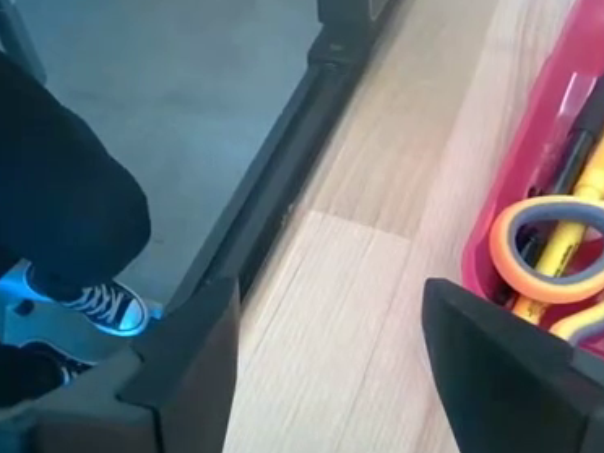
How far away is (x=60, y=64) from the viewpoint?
1655mm

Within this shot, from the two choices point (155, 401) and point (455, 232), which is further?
point (455, 232)

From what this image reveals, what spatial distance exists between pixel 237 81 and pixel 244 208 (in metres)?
1.384

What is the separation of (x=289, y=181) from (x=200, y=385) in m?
0.158

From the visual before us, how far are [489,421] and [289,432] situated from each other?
99mm

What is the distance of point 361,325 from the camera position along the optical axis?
0.189 meters

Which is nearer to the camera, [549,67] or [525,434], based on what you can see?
[525,434]

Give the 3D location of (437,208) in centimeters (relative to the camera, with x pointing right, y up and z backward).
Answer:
(5.5, 0.7, -21.8)

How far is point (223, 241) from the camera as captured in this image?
0.693 feet

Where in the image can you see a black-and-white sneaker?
(94, 304)

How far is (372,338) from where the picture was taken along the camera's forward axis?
0.186 metres

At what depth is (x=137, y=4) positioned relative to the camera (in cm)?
181.3

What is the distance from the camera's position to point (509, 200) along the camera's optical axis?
207 millimetres

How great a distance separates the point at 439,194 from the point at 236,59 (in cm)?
147.7

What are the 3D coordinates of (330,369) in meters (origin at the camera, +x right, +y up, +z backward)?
(0.009, -0.049, -0.180)

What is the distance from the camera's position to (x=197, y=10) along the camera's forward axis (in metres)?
1.757

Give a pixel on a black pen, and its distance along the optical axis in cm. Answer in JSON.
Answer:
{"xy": [582, 112], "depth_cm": 23.0}

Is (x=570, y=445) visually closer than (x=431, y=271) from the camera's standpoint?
Yes

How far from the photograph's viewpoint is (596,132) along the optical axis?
8.70 inches
